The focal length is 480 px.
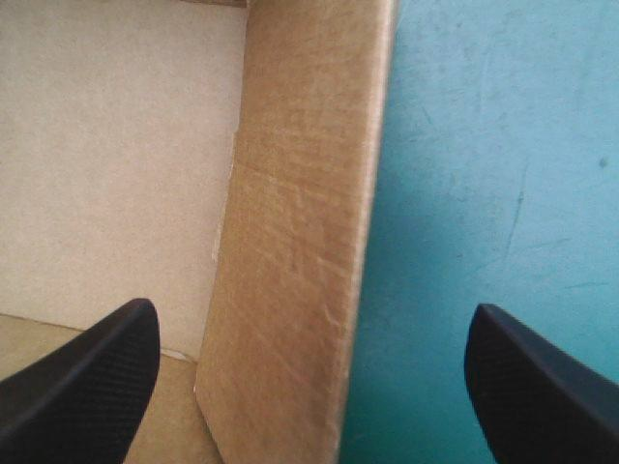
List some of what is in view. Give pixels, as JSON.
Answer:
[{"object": "brown box", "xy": [300, 242]}]

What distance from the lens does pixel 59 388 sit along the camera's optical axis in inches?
3.10

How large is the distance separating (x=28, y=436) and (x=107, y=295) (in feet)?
0.617

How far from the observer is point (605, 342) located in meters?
0.211

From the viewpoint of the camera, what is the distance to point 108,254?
0.244 metres

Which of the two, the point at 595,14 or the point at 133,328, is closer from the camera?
the point at 133,328

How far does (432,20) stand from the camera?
0.215m

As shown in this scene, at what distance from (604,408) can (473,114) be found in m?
0.159

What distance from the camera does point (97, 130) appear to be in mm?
241

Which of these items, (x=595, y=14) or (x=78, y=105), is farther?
(x=78, y=105)

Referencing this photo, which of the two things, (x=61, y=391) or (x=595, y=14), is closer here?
(x=61, y=391)

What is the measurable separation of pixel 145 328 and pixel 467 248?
0.153 m

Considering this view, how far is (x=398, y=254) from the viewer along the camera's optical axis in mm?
222

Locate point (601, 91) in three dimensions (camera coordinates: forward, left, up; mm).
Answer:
(206, -125, 50)

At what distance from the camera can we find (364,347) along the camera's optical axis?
0.228 metres

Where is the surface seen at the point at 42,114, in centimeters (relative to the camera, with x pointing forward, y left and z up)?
(24.5, 13.5, 4.8)

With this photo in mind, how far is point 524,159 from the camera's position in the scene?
212mm

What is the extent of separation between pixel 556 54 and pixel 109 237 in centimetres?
22.5
